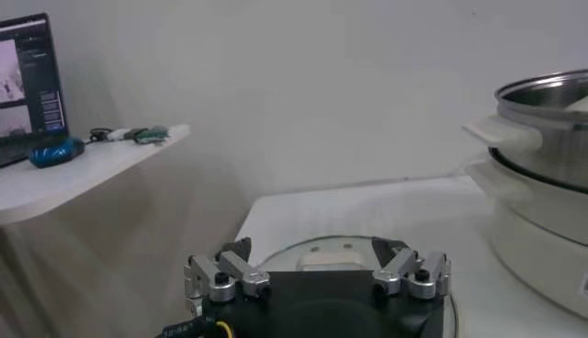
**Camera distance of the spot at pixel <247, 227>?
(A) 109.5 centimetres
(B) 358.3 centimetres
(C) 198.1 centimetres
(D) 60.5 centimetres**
(D) 60.5 centimetres

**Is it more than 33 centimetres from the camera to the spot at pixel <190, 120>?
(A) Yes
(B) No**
(A) Yes

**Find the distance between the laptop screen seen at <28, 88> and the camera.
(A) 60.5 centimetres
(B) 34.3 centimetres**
(A) 60.5 centimetres

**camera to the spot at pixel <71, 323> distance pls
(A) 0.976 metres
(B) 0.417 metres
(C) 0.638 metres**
(A) 0.976 metres

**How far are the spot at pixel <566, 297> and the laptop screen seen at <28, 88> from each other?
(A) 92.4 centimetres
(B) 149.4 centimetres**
(A) 92.4 centimetres

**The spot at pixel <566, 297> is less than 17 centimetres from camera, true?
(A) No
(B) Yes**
(A) No

